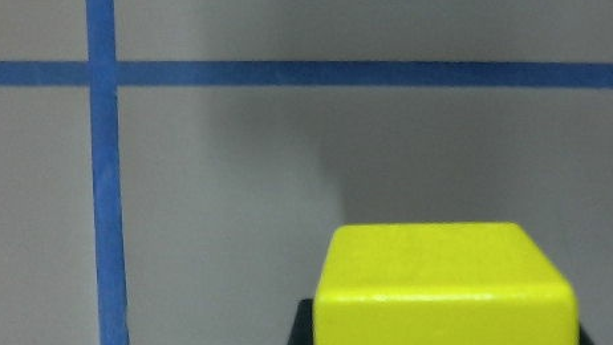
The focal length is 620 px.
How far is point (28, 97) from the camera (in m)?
0.247
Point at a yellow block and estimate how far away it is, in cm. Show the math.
Position in the image: (446, 321)
Endpoints: (315, 338), (577, 338)
Size in pixels = 577 - 315 = 262 px
Physical size ~ 5.1 cm
Depth = focal length * physical size / size in pixels = 620 * 5.1 / 262 = 12.1 cm
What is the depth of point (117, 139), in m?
0.250
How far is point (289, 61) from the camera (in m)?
0.246
